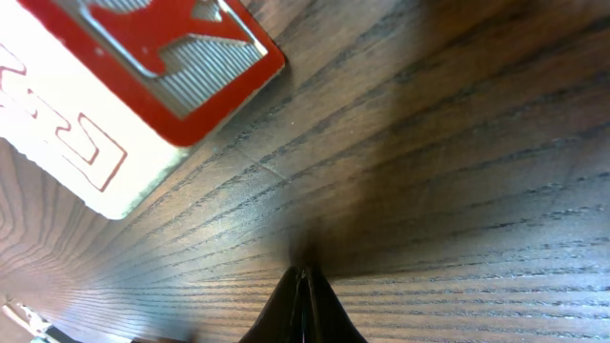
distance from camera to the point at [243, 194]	8 centimetres
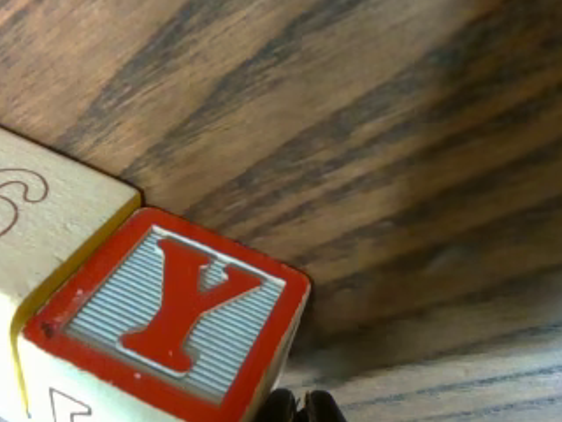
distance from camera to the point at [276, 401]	9 centimetres
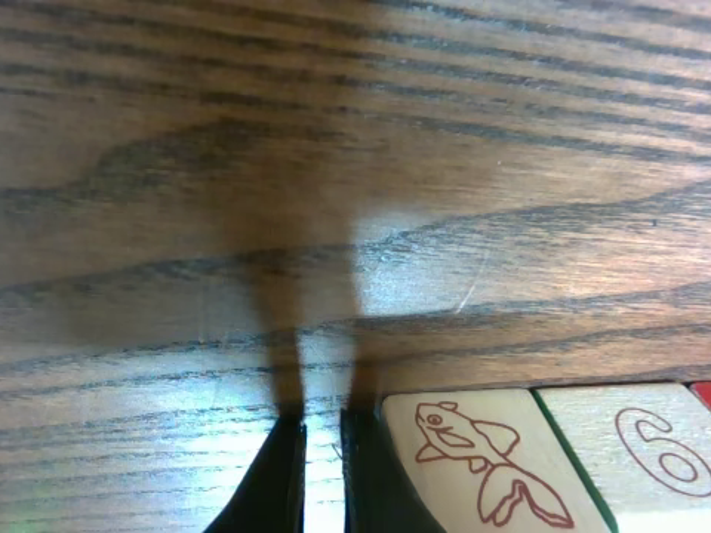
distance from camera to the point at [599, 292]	9 centimetres
